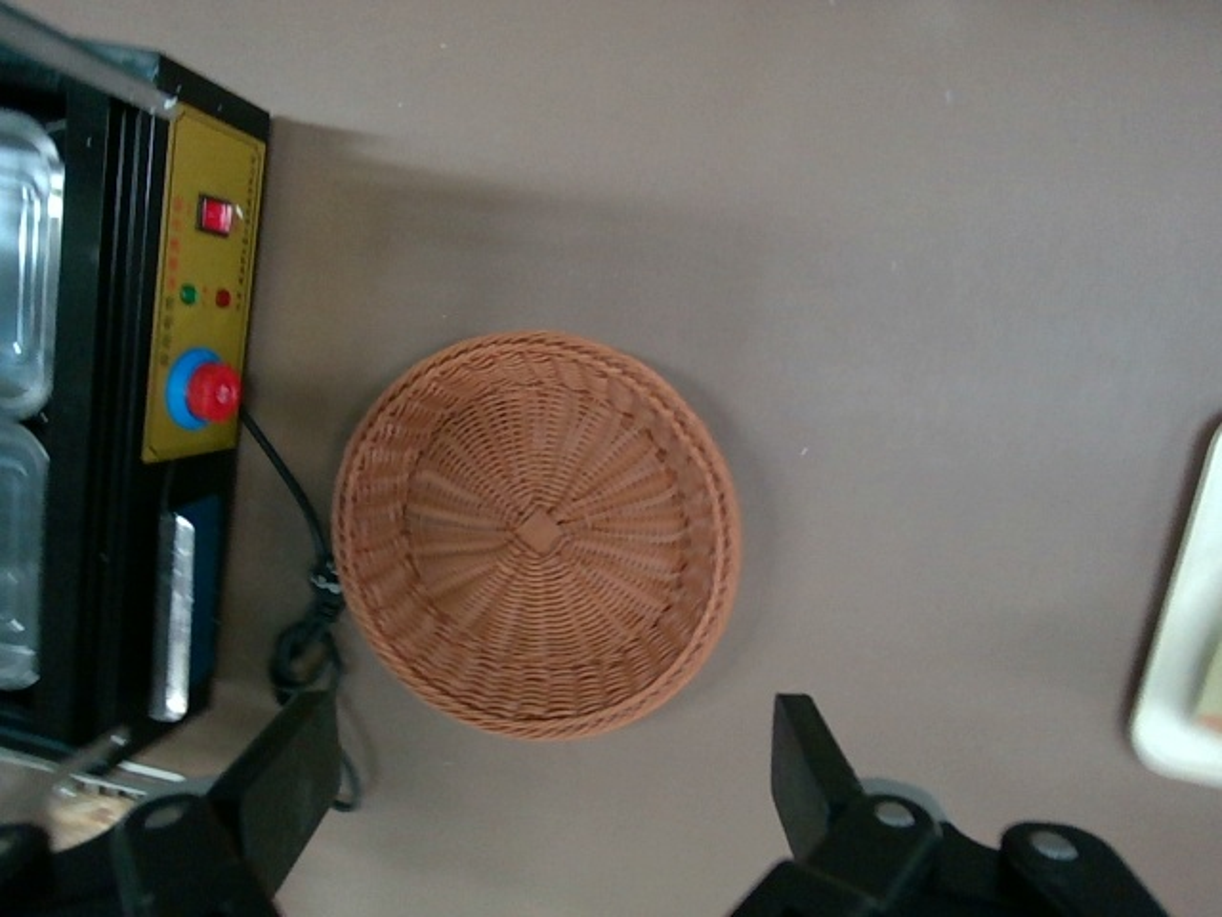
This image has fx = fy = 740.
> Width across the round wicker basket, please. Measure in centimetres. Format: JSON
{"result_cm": 28.8}
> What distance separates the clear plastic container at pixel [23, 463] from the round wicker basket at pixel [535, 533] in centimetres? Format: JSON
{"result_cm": 34.9}
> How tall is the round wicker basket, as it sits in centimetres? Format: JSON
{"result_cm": 6.0}
